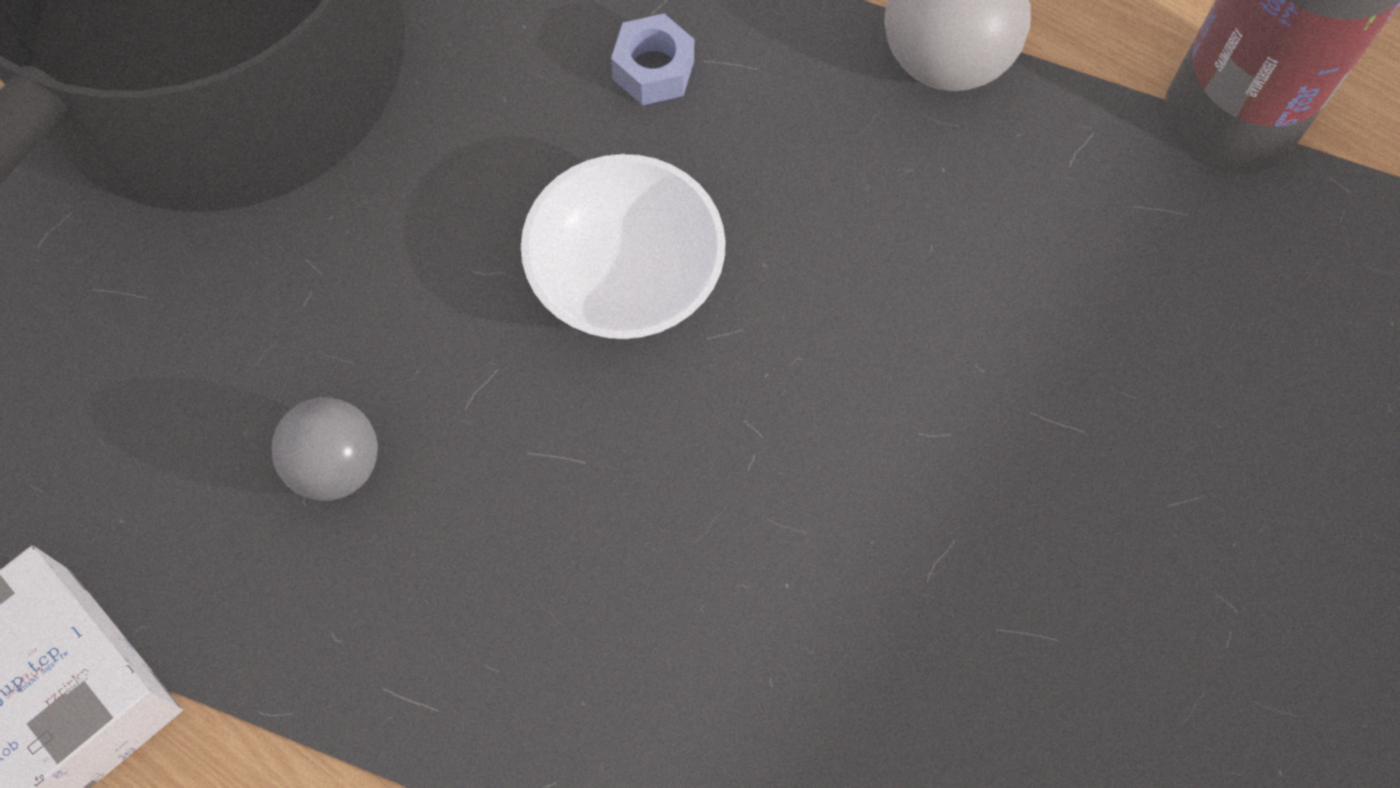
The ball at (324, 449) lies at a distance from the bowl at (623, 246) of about 6.0 in.
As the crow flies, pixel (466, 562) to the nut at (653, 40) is 9.6 in.
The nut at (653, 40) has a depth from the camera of 26.9 in.
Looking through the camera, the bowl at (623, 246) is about 25.7 in away.
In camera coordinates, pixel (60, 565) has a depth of 23.2 in.
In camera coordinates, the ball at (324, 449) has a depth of 22.9 in.
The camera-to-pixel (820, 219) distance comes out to 26.1 in.
